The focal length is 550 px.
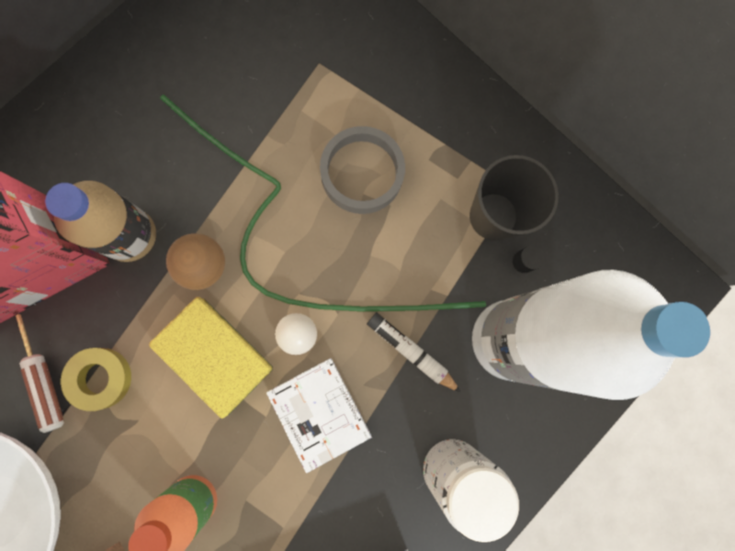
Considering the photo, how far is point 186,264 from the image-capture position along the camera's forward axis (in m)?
0.545

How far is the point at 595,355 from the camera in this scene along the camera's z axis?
1.143 feet

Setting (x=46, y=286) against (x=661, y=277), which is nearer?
(x=46, y=286)

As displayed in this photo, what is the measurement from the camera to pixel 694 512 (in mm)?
1183

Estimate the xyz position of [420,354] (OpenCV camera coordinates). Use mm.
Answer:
(56, 83, 583)

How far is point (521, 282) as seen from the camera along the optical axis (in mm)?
617

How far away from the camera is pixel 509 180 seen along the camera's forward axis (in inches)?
23.07

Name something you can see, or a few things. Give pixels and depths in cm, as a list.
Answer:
- ball (296, 333): 55.5 cm
- screwdriver (39, 387): 55.7 cm
- marker (411, 351): 58.2 cm

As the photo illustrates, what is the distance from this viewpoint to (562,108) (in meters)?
0.640

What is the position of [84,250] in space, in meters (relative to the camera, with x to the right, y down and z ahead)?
(-0.280, -0.025, 0.549)

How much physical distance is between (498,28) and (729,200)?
301mm

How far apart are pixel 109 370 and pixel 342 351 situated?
23.8 cm

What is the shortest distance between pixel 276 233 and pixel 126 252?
15.4cm

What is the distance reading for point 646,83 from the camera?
518mm

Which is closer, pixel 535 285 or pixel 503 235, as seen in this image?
pixel 503 235

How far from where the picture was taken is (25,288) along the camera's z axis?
0.541 m

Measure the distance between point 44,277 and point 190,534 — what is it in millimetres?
281
